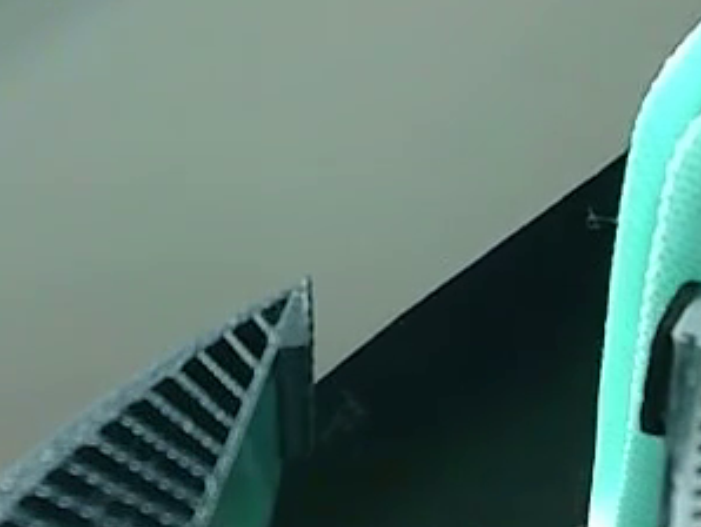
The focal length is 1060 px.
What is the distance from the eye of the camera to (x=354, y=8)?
0.46 metres

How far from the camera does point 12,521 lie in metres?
0.09

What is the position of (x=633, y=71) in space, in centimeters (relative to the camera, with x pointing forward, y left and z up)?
(49.8, -13.6, 9.2)

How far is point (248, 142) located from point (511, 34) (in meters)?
0.13

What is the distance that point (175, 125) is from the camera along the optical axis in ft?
1.49

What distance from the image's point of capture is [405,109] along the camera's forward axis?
1.565 feet

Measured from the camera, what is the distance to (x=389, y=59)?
468mm

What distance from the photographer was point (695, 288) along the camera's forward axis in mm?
133

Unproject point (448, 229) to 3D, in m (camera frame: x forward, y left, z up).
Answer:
(0.502, -0.046, 0.016)

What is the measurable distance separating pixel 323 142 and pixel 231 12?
71 mm

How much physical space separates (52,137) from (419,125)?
0.521 feet

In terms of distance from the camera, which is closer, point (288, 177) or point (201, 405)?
point (201, 405)

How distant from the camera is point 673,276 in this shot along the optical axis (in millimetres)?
138

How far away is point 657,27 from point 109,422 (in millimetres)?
441

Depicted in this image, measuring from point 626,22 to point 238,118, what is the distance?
0.618 ft

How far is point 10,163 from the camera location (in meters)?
0.44

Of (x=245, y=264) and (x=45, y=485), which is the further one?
(x=245, y=264)

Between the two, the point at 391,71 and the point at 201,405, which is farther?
the point at 391,71

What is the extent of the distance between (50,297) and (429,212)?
171 mm

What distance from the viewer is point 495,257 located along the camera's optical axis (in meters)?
0.53

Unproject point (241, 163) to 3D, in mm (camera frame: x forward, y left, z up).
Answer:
(468, 48, 44)
